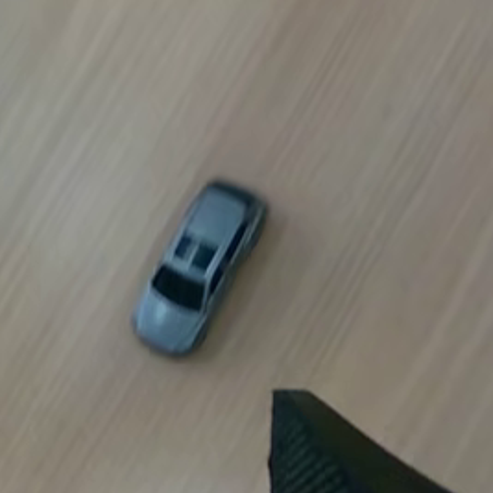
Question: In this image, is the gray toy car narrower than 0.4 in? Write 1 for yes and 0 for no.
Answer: 0

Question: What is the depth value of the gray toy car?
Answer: It's about 9.9 in away.

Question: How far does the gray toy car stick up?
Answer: Its top is 0.8 in up.

